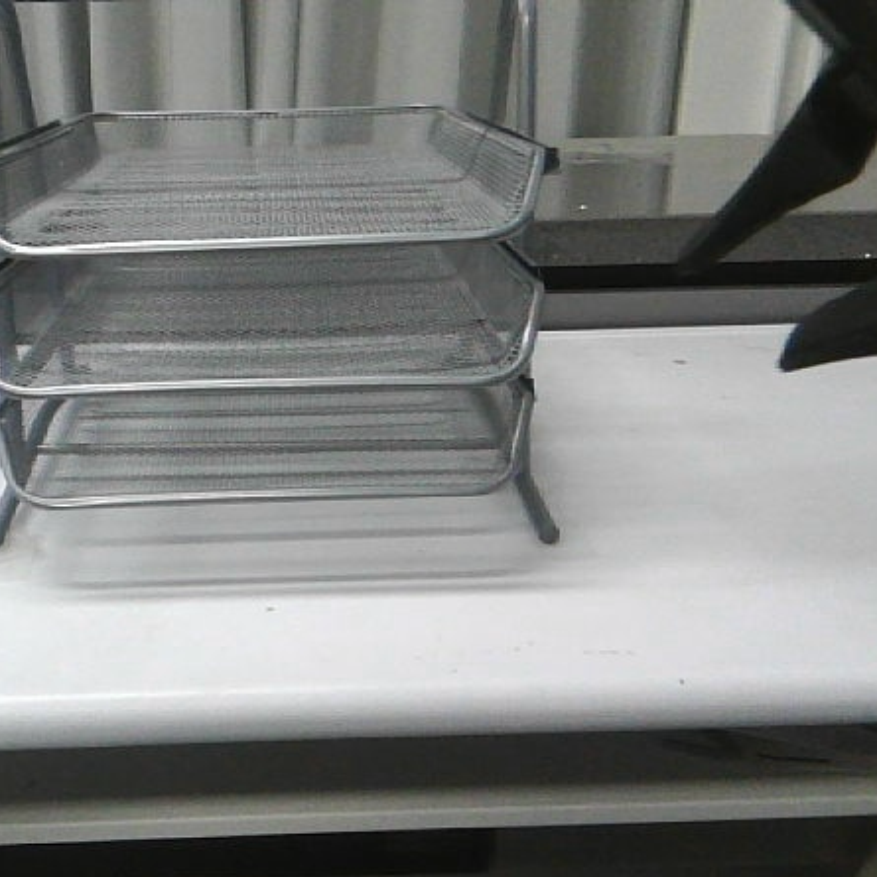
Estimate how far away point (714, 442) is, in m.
0.616
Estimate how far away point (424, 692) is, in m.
0.392
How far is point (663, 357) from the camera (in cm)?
77.0
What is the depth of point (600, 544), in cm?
49.8
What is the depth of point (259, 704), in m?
0.390
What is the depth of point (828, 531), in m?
0.501
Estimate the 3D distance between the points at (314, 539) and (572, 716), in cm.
17.0
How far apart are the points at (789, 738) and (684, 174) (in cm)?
101.9
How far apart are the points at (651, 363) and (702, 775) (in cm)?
32.3
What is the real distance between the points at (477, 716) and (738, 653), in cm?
11.5
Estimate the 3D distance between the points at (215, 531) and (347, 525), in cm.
7.1
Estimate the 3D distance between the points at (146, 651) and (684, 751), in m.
0.358
